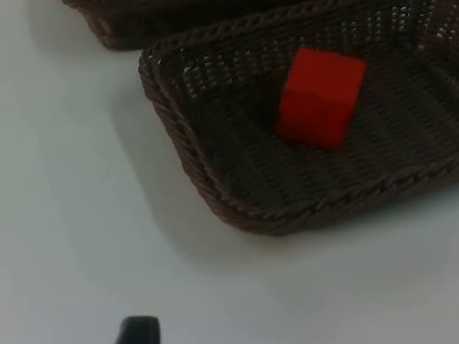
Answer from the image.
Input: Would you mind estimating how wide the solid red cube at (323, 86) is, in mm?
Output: My estimate is 49 mm.
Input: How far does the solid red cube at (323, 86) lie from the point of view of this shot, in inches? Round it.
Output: I'd say 19 in.
